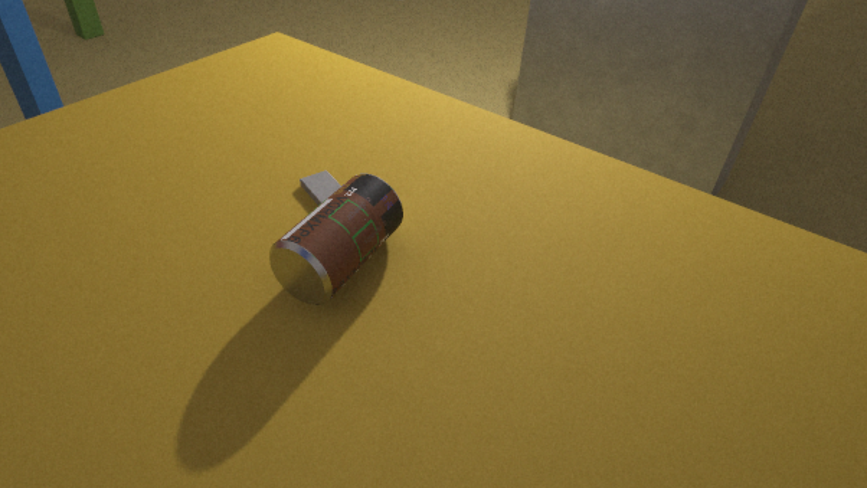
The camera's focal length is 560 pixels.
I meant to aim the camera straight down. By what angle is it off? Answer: 48 deg
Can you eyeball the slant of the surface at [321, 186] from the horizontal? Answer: 0 deg
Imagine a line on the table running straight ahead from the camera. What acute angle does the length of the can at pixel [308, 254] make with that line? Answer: 26 deg
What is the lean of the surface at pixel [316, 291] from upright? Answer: 0 deg
